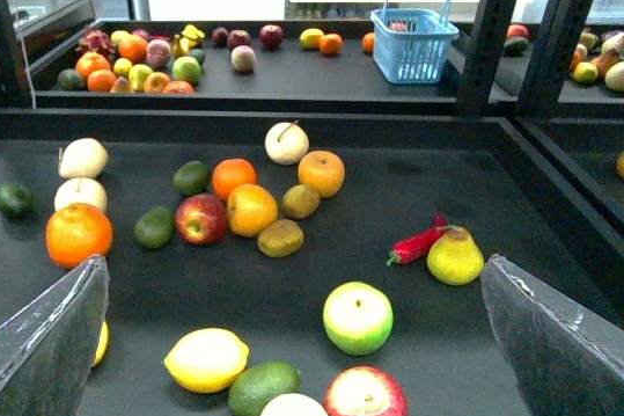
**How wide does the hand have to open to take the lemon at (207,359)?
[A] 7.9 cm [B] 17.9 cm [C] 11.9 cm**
A

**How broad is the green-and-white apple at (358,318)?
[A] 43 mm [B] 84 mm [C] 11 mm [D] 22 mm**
B

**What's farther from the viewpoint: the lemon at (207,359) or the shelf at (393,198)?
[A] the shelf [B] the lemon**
A

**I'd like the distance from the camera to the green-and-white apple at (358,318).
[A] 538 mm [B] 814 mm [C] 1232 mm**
A

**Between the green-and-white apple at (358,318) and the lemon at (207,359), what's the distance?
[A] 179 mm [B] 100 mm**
A

